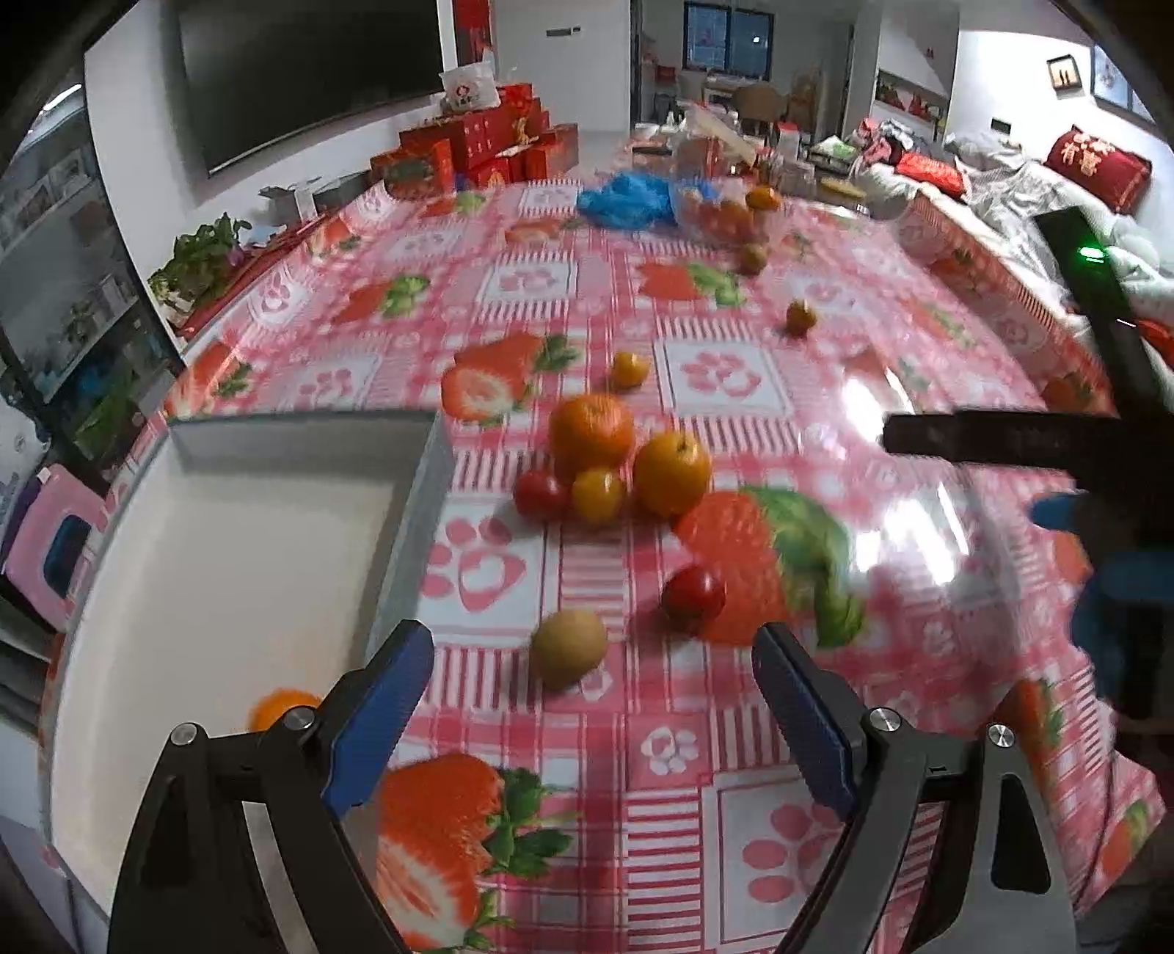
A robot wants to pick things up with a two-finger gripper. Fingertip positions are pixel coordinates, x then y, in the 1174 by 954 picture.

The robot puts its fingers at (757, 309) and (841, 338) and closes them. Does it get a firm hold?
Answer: Yes

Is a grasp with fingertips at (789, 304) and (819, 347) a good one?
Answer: Yes

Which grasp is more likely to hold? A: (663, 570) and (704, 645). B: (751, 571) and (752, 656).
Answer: A

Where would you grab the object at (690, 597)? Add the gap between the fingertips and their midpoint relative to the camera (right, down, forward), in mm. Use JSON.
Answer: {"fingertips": [[636, 580], [743, 627]], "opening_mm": 45, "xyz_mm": [38, 39, 168]}

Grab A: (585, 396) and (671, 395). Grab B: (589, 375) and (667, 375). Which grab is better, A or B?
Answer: B

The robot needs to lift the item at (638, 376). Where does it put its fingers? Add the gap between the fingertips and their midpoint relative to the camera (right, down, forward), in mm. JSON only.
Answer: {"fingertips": [[587, 375], [670, 379]], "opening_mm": 47, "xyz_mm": [21, -70, 247]}

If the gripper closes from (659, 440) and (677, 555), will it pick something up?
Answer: Yes

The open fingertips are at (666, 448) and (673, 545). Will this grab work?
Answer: Yes

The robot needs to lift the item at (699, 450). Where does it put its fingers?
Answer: [[612, 498], [721, 485]]

